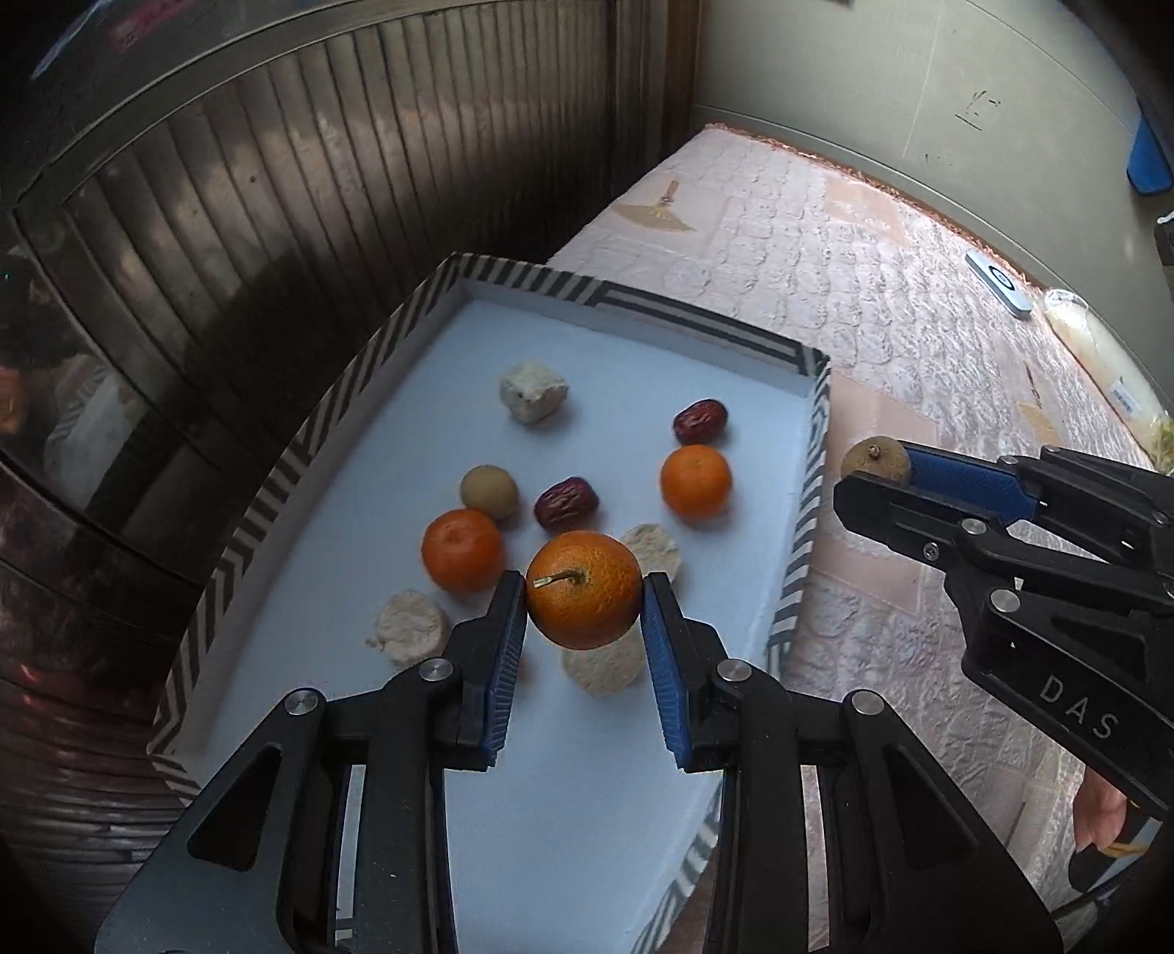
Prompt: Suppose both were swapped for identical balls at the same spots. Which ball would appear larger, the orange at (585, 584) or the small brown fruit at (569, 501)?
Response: the orange

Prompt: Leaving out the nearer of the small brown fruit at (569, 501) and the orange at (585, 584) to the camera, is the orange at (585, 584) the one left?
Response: no

